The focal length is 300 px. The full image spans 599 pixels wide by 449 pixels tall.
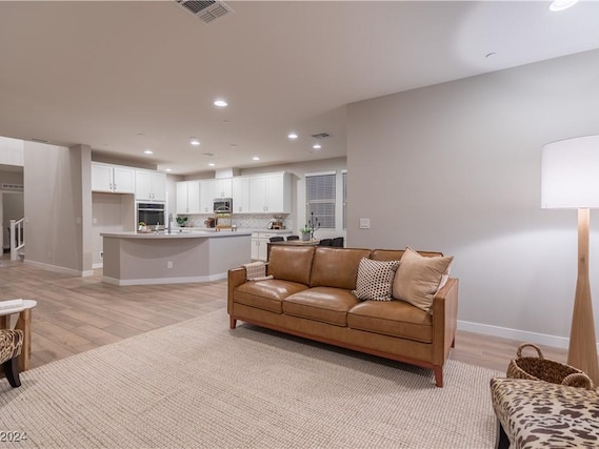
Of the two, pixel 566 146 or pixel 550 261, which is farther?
pixel 550 261

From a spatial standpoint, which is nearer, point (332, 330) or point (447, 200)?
point (332, 330)

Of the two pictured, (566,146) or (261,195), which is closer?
(566,146)

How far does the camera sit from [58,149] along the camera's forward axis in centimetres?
670

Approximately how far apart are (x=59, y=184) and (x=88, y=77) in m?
4.74

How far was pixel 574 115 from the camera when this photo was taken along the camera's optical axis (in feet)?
8.76

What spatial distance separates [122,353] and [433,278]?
8.96 ft

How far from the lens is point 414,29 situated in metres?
2.32

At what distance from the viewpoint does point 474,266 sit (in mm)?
3155

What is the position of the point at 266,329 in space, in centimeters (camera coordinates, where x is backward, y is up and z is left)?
(-322, -114, 35)

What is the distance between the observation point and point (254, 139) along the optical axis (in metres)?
5.62

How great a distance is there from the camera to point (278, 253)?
138 inches

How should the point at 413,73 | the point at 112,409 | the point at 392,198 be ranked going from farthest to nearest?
the point at 392,198, the point at 413,73, the point at 112,409

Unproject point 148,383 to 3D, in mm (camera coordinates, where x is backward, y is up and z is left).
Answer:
(-2182, -1165, 1101)

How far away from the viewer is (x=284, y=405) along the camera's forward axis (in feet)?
6.27

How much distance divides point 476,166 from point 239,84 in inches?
107

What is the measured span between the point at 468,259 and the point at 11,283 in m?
7.41

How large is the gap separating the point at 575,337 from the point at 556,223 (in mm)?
1169

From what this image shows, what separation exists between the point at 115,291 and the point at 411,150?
490 cm

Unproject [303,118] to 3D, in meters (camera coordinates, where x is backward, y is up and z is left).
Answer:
(-4.42, 1.59, -0.07)

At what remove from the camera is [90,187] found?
628 centimetres

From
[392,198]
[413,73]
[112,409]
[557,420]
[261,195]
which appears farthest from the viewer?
[261,195]

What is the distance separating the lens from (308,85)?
331 centimetres
